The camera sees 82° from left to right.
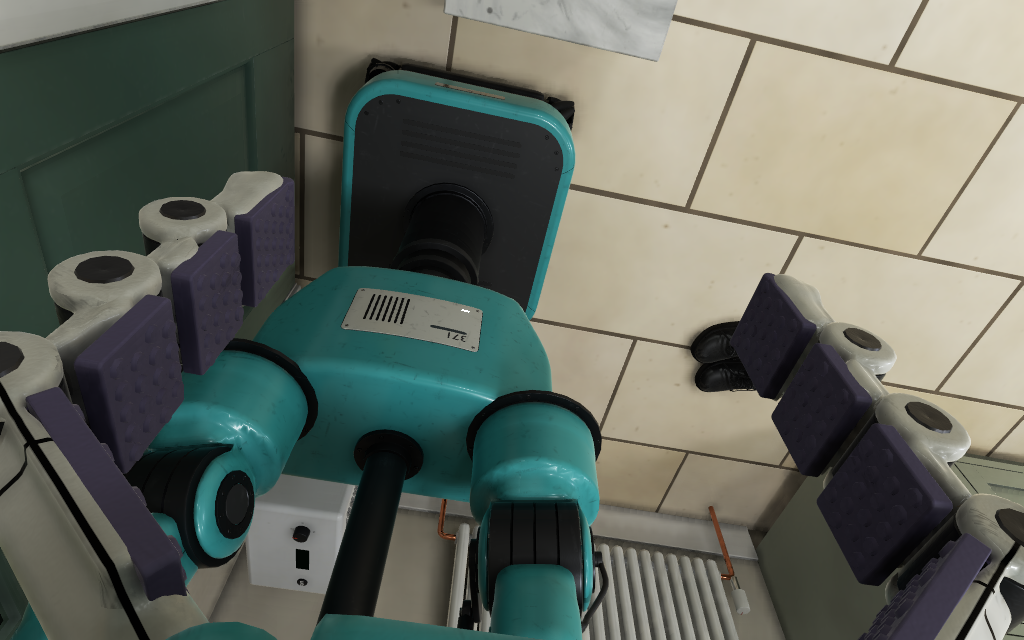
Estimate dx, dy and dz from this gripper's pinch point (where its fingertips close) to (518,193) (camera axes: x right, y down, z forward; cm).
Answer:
(1.0, -25.2, 108.6)

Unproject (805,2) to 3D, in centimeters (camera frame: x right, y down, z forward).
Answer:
(61.9, -66.9, 123.7)

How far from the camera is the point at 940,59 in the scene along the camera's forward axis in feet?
4.238

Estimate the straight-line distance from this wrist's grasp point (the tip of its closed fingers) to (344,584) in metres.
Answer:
0.541

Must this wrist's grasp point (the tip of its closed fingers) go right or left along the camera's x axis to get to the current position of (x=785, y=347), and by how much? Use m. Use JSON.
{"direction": "right", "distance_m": 0.058}

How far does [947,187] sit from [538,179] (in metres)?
1.049

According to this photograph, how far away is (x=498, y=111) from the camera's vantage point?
114.4 centimetres

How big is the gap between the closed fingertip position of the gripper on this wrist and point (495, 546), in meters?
0.474

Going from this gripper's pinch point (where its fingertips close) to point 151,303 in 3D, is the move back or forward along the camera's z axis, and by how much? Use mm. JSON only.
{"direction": "back", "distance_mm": 59}

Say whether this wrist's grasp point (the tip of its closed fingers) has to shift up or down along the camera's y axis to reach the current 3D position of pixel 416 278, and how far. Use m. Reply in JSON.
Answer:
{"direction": "up", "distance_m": 0.048}

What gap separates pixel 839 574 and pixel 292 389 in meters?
1.675

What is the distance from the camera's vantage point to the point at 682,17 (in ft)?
4.129

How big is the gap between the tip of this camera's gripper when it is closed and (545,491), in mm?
504

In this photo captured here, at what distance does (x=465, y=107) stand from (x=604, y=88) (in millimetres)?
380

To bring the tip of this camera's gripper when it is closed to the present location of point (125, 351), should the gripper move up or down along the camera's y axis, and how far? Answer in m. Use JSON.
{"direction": "down", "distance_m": 0.018}

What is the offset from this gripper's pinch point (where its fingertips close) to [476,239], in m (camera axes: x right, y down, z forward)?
(-0.074, -0.144, 0.999)

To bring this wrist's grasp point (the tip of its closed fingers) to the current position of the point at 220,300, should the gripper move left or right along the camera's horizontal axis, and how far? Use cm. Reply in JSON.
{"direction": "left", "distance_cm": 5.8}

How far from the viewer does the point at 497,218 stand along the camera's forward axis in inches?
49.89

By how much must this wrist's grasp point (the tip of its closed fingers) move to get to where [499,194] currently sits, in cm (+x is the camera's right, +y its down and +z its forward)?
(-3.0, -25.1, 108.8)

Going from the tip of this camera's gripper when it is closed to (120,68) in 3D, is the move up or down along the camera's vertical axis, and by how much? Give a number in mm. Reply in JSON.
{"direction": "up", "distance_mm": 295}
